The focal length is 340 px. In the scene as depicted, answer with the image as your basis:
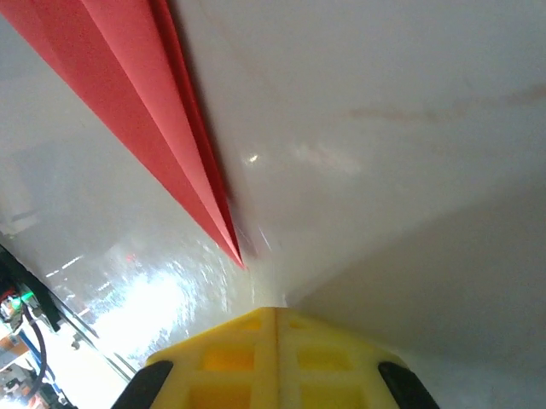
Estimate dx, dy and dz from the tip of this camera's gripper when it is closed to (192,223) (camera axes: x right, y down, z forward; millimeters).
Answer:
(-25, -28, 9)

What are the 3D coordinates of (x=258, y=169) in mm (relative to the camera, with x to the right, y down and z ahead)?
(-3, -8, 75)

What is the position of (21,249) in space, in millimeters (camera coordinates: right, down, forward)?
(-230, 41, 306)

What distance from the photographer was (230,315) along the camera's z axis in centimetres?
11.5

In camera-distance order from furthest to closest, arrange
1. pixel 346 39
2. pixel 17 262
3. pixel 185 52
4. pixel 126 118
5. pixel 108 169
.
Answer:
pixel 17 262 > pixel 108 169 > pixel 126 118 > pixel 185 52 > pixel 346 39

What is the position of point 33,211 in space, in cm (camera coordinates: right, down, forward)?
(-15.7, 0.5, 21.9)

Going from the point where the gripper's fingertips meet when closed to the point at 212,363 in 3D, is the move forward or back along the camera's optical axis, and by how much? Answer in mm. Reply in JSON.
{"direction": "back", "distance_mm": 22}

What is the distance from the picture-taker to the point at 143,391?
5.5 centimetres

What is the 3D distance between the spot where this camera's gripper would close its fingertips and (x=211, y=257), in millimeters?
29

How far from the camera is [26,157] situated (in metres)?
0.17

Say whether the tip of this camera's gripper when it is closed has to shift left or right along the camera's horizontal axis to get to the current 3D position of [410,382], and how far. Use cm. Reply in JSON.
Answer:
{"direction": "right", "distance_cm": 2.3}

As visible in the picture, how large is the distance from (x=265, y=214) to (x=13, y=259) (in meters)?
0.39

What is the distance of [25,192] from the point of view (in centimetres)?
21.0

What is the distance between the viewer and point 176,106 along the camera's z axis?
2.99 inches

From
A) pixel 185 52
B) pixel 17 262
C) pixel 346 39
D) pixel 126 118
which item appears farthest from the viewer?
pixel 17 262

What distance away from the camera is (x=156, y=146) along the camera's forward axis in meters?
0.09

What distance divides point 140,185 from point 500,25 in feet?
0.33

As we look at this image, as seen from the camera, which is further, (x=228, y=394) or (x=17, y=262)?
(x=17, y=262)

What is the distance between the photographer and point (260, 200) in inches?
3.11

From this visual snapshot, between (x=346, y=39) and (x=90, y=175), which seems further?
(x=90, y=175)

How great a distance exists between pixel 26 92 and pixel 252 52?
12.4cm

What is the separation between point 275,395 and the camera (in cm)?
5.5

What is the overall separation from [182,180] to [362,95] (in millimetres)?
56

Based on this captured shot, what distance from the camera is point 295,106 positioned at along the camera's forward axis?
0.202 ft

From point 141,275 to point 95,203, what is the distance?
0.124ft

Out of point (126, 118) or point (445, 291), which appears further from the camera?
point (126, 118)

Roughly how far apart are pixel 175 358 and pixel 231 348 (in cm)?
1.2
